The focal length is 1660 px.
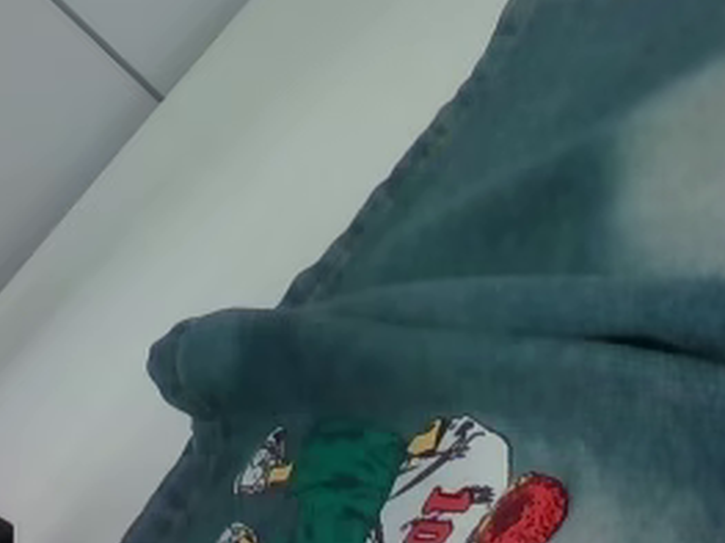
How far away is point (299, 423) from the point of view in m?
0.505

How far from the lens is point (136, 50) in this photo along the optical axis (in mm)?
882

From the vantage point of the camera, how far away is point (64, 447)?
657 millimetres

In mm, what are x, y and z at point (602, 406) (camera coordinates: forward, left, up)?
(379, -53, -29)

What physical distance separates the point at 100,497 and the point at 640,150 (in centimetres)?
24.1

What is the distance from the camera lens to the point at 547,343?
0.394 meters

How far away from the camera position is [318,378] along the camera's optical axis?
490mm

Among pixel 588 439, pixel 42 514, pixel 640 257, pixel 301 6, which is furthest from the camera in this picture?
pixel 301 6

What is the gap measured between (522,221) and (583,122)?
0.127 feet

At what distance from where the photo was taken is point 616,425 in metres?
0.376

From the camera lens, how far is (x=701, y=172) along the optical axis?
0.460 m

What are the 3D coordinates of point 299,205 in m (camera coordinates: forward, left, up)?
(0.657, 0.025, 0.026)

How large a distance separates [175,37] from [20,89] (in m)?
0.091

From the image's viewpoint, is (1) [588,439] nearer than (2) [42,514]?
Yes

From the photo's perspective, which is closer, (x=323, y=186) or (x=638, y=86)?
(x=638, y=86)

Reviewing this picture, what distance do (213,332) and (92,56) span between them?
0.379 meters

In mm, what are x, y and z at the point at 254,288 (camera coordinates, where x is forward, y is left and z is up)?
(636, 41, -6)

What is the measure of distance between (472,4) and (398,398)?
0.253 metres

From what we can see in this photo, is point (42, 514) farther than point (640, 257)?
Yes

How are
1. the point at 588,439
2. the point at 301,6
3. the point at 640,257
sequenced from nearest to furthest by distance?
the point at 588,439, the point at 640,257, the point at 301,6

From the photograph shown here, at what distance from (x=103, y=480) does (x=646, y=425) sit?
0.293 meters

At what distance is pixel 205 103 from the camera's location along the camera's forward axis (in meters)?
0.830

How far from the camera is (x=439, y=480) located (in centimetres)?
43.8
